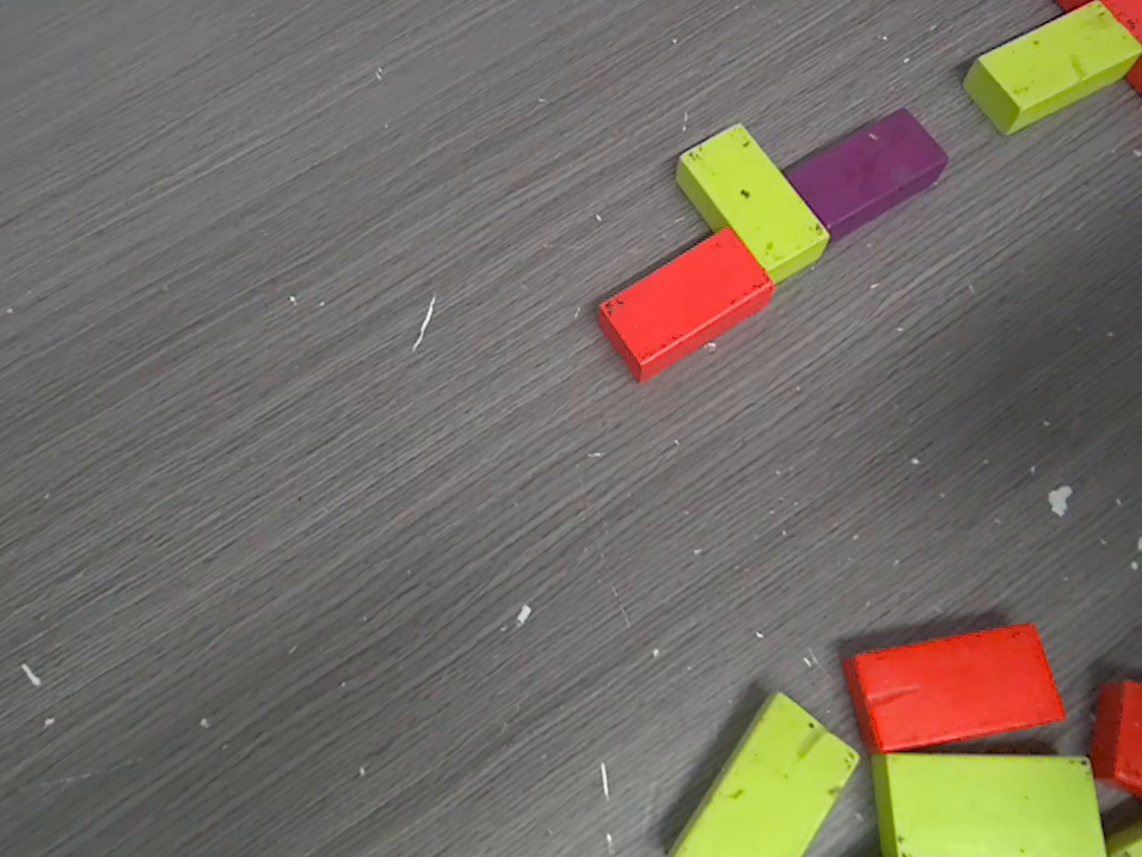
longest side of the red arm block at (702, 289) = 6.2 centimetres
the red arm block at (702, 289) physical width = 3.2 centimetres
the red arm block at (702, 289) z-depth = 30.1 centimetres
the purple arm block at (863, 176) range from camera = 31.3 centimetres
